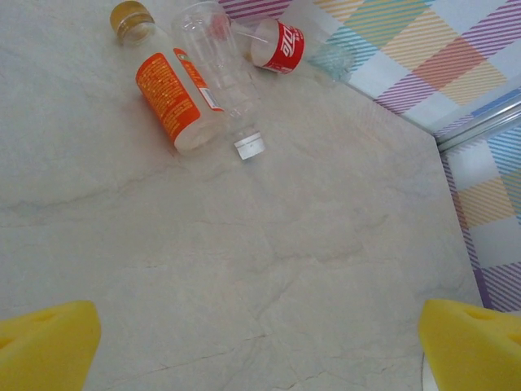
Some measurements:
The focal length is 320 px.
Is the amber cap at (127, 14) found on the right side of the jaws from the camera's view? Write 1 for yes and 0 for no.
0
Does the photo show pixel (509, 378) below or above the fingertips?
Pixel (509, 378) appears below the fingertips in the photo.
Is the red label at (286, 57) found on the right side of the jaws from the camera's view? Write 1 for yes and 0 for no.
1
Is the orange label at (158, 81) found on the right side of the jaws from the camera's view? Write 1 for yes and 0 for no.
0
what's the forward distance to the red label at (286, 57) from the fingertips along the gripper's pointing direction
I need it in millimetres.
The gripper's remaining advance to be level with the red label at (286, 57) is 396 millimetres.
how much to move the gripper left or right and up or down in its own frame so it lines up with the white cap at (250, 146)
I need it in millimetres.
The sideways and vertical offset from the gripper's axis to the white cap at (250, 146) is 6 millimetres to the left and 33 millimetres down.
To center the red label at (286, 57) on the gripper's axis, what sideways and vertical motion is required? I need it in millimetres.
The sideways and vertical offset from the gripper's axis to the red label at (286, 57) is 42 millimetres to the right and 53 millimetres up.
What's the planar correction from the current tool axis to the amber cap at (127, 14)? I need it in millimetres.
The alignment correction needed for the amber cap at (127, 14) in the gripper's frame is 125 millimetres to the left and 97 millimetres up.
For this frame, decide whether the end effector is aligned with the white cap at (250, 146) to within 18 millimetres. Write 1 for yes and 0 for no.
0
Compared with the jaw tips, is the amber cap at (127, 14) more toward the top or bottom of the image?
The amber cap at (127, 14) is closer to the top edge than the jaw tips.
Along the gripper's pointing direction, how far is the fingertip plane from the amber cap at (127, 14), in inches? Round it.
To be level with the amber cap at (127, 14), the gripper must still advance 11 inches.
